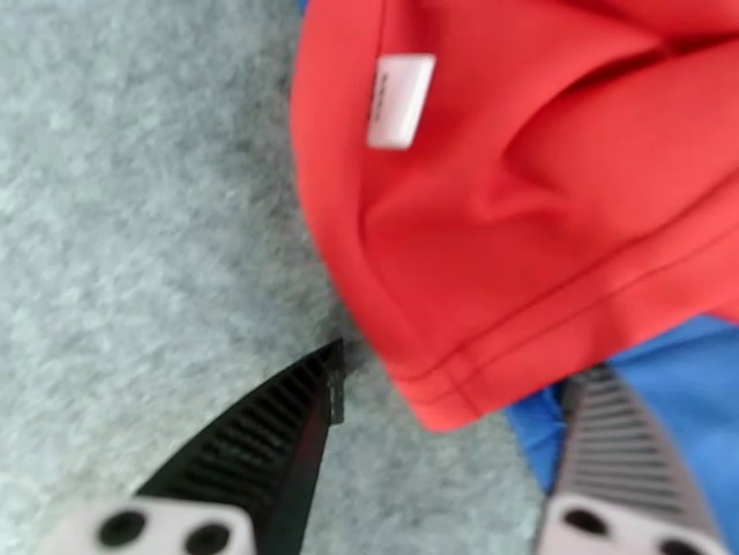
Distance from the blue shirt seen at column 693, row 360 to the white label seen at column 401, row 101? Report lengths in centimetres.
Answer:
Best guess: 8.4 cm.
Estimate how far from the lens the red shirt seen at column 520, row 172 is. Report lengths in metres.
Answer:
Roughly 0.107 m.
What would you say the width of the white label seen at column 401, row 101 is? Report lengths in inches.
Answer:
Just about 0.4 in.
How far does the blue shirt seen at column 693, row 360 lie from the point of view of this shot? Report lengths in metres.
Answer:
It's roughly 0.114 m from the lens.
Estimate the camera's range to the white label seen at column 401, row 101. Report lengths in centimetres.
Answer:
It's roughly 10.4 cm from the lens.
